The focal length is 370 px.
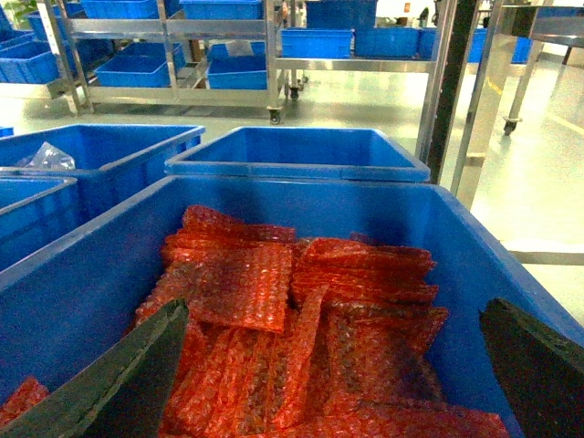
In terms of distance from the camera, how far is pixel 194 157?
0.57 m

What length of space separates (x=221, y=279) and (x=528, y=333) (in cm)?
31.4

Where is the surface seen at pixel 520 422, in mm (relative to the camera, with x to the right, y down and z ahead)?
(52, 46, 85)

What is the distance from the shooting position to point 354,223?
0.48m

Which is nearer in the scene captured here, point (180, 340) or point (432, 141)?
point (180, 340)

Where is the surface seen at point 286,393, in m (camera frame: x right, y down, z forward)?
(-0.008, 0.115, 0.250)

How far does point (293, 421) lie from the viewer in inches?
9.00

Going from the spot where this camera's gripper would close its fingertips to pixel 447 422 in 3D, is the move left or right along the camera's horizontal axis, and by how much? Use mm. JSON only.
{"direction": "right", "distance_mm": 82}

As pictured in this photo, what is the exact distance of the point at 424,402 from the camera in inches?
9.80

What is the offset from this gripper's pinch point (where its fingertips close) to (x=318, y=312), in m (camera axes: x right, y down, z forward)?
(0.008, 0.052, 0.214)

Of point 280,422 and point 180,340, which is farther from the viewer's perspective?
point 280,422

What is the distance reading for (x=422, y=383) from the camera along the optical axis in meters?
0.31

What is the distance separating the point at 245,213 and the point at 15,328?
289 millimetres

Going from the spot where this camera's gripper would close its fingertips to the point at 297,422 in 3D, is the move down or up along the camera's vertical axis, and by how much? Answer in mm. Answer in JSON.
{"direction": "down", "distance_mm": 101}

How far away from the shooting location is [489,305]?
9.8 centimetres

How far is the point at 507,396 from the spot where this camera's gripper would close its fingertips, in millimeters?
48

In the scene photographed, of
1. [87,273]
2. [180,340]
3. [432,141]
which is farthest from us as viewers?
[432,141]

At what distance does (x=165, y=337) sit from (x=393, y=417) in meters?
0.19

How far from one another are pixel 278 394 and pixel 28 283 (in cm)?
18.6

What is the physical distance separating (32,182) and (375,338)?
46.7cm

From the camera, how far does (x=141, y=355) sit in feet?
0.25

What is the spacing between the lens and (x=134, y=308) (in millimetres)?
366

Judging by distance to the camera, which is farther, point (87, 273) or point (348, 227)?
point (348, 227)

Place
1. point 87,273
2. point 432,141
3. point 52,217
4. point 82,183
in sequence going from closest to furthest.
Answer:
point 87,273
point 52,217
point 82,183
point 432,141

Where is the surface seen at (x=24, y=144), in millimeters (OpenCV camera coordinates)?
(-588, -175, 777)

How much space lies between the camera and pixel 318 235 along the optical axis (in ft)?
1.61

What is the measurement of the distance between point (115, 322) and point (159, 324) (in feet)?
0.95
